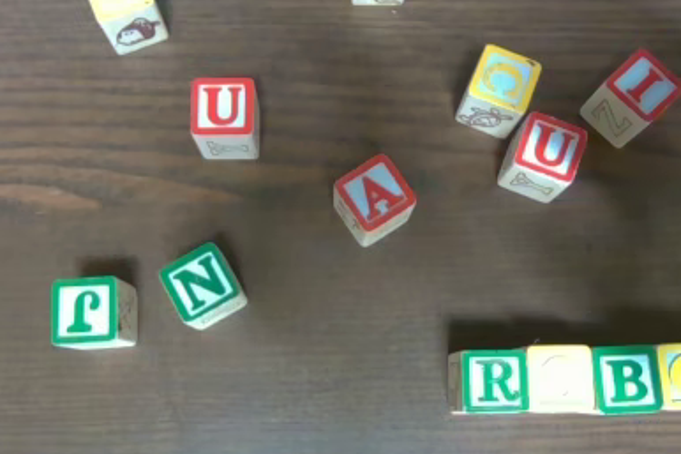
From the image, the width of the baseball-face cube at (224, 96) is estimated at 32 millimeters.
